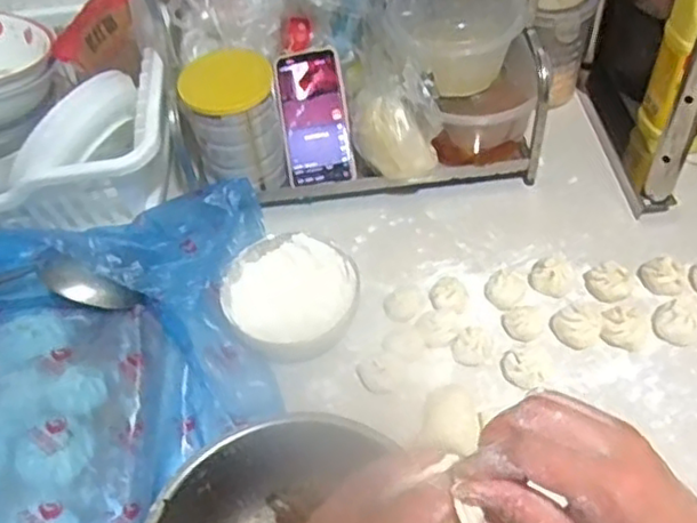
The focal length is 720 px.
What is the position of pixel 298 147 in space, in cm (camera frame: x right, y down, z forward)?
(-6.0, -13.8, 87.5)

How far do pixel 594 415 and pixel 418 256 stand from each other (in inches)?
19.58

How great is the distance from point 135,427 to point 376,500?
402mm

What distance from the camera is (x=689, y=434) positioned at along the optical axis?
679mm

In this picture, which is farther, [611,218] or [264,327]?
[611,218]

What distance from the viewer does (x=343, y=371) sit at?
2.375 ft

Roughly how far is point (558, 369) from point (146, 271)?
0.428 meters

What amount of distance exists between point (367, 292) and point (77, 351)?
1.010 ft

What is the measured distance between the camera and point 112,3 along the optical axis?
850 millimetres

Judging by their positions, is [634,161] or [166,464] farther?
[634,161]

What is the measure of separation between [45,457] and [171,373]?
0.139 meters

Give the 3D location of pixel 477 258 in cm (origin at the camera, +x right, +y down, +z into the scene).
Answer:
(14.5, -0.3, 81.4)

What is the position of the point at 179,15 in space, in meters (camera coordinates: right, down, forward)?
(-0.196, -0.287, 0.842)

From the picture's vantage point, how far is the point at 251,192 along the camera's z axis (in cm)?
81.6

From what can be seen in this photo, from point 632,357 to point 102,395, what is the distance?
52.6 centimetres

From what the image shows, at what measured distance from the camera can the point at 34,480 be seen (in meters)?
0.634

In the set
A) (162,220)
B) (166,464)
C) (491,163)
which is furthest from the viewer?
(491,163)

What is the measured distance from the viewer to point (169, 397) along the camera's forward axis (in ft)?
2.341

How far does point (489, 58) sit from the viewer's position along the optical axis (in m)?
0.803

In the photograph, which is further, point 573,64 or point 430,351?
point 573,64

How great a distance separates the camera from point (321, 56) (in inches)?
33.71

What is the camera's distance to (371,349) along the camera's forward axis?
73.7 cm

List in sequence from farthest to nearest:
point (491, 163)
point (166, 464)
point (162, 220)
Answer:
point (491, 163), point (162, 220), point (166, 464)
